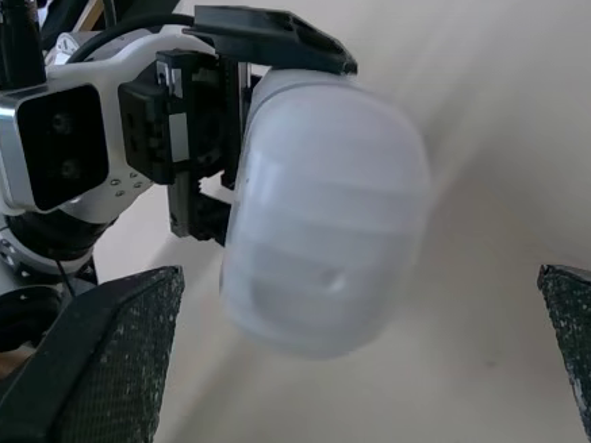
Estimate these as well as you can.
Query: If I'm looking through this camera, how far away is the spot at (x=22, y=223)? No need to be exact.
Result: 32 cm or so.
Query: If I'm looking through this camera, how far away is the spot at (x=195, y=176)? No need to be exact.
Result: 21 cm or so.
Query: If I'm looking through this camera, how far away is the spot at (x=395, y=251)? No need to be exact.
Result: 11 cm or so.
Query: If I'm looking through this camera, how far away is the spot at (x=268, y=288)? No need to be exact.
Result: 12 cm or so.
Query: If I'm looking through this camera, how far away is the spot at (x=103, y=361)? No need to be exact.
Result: 7 cm or so.
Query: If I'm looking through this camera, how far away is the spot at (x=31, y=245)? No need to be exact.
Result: 33 cm or so.
